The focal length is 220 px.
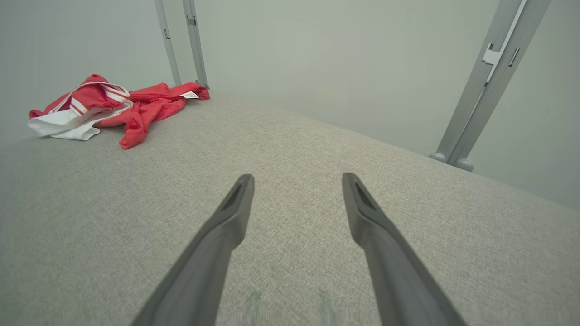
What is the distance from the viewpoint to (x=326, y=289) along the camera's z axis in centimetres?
15.3

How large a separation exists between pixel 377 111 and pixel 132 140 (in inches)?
21.71

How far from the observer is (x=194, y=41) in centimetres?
89.1

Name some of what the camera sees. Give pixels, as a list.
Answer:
- garment (136, 106)

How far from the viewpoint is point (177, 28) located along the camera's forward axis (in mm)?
835

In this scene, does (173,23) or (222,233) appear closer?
(222,233)

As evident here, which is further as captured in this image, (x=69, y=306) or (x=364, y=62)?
(x=364, y=62)

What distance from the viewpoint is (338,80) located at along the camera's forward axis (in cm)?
62.7

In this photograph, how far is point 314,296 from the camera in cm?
14.9

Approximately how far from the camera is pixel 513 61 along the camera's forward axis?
40.4cm

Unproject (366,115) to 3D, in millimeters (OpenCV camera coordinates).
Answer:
(216, -132, 622)

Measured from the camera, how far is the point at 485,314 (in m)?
0.140

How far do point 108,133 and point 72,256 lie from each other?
226 millimetres

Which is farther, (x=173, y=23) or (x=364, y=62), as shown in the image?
(x=173, y=23)

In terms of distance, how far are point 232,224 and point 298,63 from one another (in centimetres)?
68.3

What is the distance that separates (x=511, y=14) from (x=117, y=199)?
67.1cm

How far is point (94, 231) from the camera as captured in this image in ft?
0.641

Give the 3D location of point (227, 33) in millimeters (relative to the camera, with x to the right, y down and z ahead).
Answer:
(-223, -463, 790)
